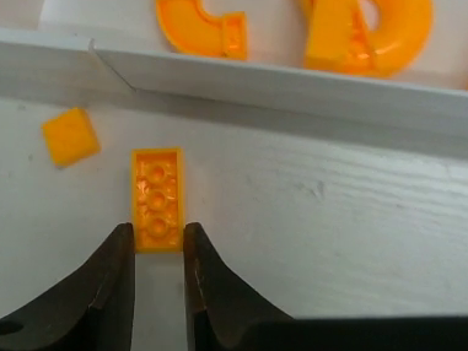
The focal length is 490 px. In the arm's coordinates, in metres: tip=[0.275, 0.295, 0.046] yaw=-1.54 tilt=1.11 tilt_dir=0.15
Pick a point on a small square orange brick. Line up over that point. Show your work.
Small square orange brick: at (71, 136)
Where the gripper would land: (161, 234)
Offset right in the picture ≈ -0.035 m
Offset up in the picture ≈ 0.036 m
Picture right, in the arm's axes = (cos(yaw), sin(yaw)) = (cos(-1.54), sin(-1.54)) = (0.031, -1.000)
Picture up, in the arm's axes = (-sin(yaw), cos(yaw)) = (1.000, 0.031)
Move = offset right × picture right + offset up × picture up = -0.035 × (0.031, -1.000) + 0.036 × (1.000, 0.031) = (0.035, 0.036) m
Goal = tip + move = (0.275, 0.295) + (0.035, 0.036) = (0.310, 0.331) m
Distance to move = √(0.035² + 0.036²) = 0.050 m
Lined up before the move (within 0.02 m)? 0.050 ≥ 0.02, so no
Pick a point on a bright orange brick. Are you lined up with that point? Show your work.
Bright orange brick: at (157, 199)
Where the gripper would land: (161, 234)
Offset right in the picture ≈ -0.002 m
Offset up in the picture ≈ 0.011 m
Picture right, in the arm's axes = (cos(yaw), sin(yaw)) = (cos(-1.54), sin(-1.54)) = (0.031, -1.000)
Picture up, in the arm's axes = (-sin(yaw), cos(yaw)) = (1.000, 0.031)
Move = offset right × picture right + offset up × picture up = -0.002 × (0.031, -1.000) + 0.011 × (1.000, 0.031) = (0.011, 0.002) m
Goal = tip + move = (0.275, 0.295) + (0.011, 0.002) = (0.286, 0.297) m
Distance to move = √(0.011² + 0.002²) = 0.011 m
Lined up (within 0.02 m)? 0.011 < 0.02, so yes
